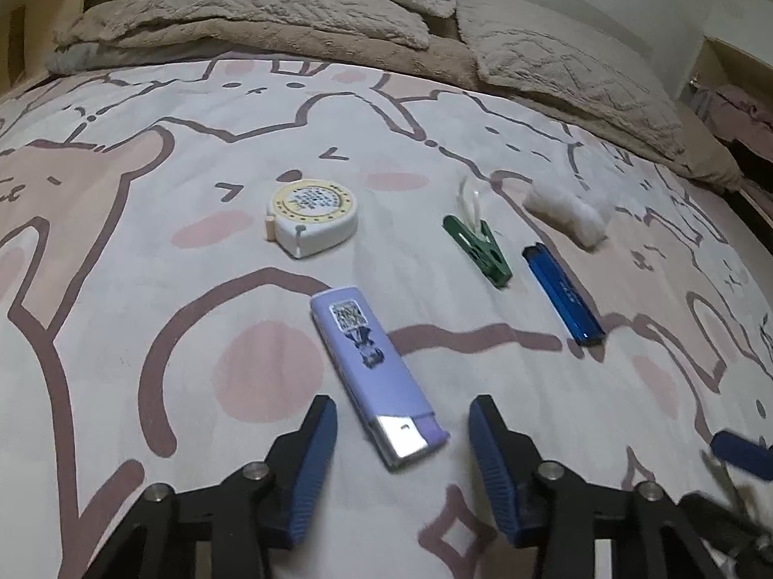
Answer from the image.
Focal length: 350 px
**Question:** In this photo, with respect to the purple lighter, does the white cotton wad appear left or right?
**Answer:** Right

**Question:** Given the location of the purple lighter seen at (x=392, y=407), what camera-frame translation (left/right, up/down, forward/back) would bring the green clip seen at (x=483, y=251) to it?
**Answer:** Left: 5.0 centimetres, down: 6.9 centimetres, back: 7.5 centimetres

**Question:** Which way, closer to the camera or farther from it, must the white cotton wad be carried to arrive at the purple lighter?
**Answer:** Closer

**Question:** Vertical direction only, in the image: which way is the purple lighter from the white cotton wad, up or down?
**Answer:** Down

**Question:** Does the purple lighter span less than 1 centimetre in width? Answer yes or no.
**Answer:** No

